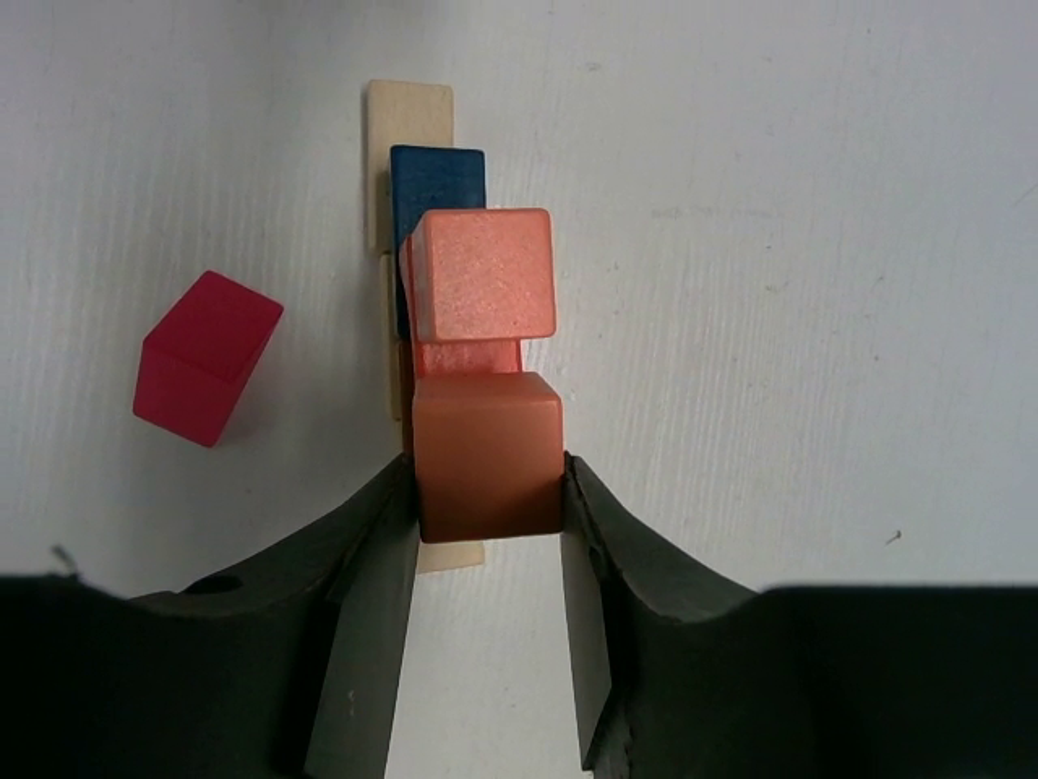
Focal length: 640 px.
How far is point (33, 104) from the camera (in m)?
0.208
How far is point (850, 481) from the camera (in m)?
0.301
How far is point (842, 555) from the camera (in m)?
0.303
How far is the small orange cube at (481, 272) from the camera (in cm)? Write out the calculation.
Real size ≈ 2.9 cm
Endpoints: (479, 210), (485, 340)
Apparent size = sqrt((485 - 479)^2 + (340 - 210)^2) = 130 px
Distance from the camera = focal length * real size / apparent size = 640 * 2.9 / 130 = 14.3 cm
